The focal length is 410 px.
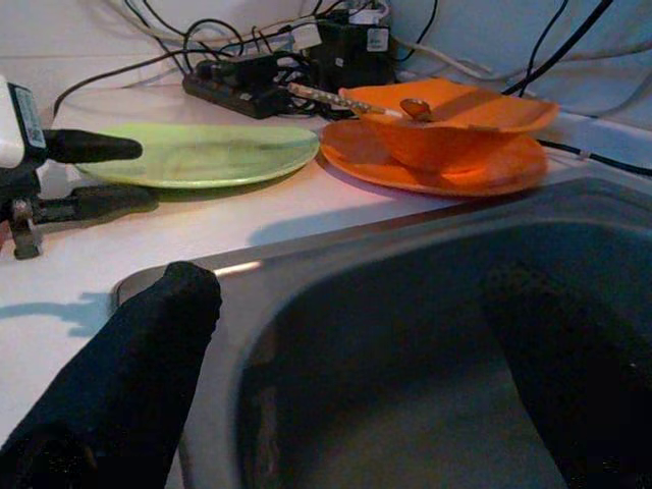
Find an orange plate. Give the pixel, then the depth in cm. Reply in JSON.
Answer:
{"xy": [488, 169], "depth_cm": 37.9}

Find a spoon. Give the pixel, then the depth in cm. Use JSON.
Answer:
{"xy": [350, 103], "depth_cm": 33.8}

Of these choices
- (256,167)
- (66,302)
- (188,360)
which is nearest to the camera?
(188,360)

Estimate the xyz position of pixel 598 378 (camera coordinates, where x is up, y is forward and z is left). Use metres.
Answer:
(-0.023, 0.068, -0.046)

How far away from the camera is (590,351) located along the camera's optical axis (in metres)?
0.07

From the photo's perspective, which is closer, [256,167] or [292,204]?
[292,204]

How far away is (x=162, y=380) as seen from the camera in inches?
2.72

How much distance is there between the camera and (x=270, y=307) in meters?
0.23

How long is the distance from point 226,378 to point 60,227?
0.20m

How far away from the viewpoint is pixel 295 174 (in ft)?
1.25

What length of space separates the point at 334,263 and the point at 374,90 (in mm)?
249

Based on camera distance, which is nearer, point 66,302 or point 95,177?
point 66,302

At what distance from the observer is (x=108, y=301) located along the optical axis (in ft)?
0.74

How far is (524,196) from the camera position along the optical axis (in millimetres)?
345

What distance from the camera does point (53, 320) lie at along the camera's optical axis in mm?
214

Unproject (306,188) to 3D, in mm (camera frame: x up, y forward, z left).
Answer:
(46, 356, 15)

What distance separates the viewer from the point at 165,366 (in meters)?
0.07

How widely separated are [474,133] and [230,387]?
0.26 metres

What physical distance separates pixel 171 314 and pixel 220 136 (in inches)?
16.39
